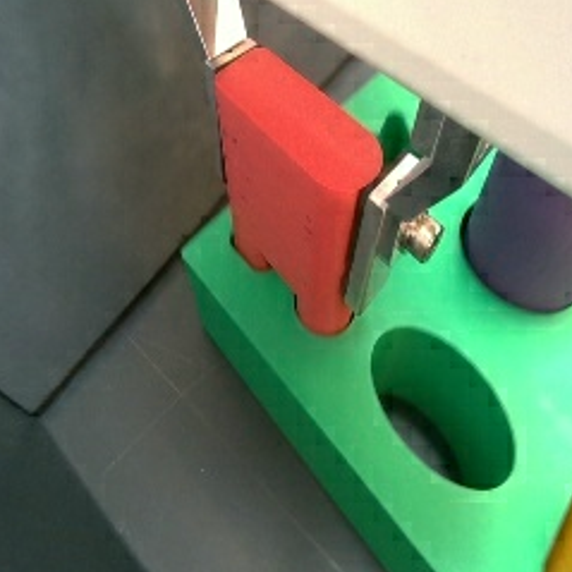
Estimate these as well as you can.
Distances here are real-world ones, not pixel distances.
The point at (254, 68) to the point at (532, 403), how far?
13.9 centimetres

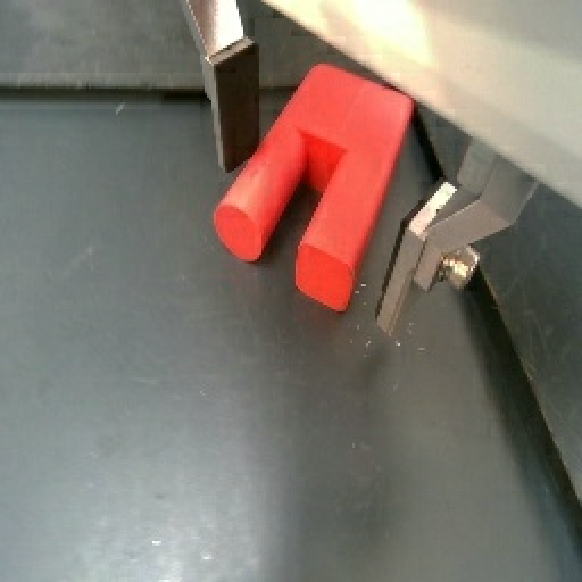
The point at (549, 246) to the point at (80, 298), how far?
19.0 centimetres

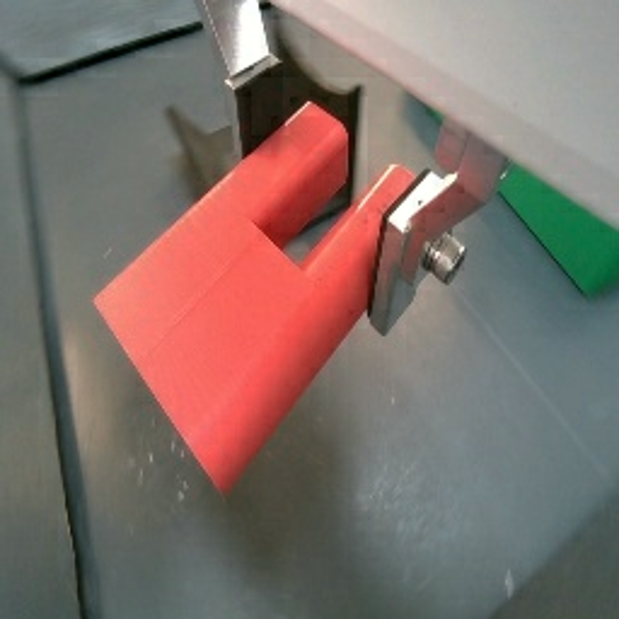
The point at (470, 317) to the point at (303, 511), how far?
14.2 centimetres

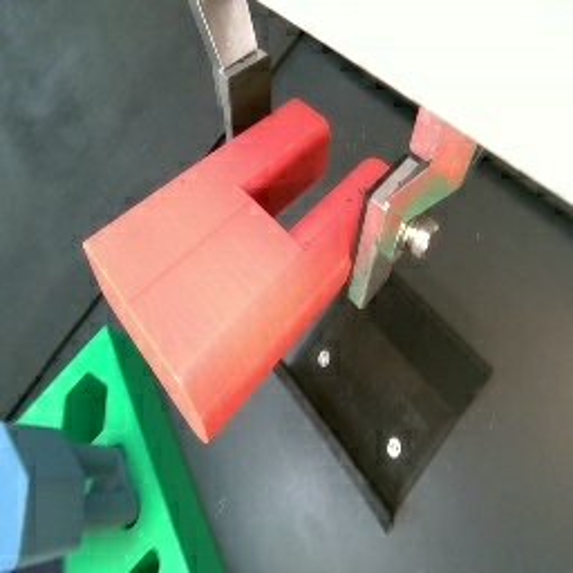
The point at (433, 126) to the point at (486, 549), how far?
24.2 centimetres

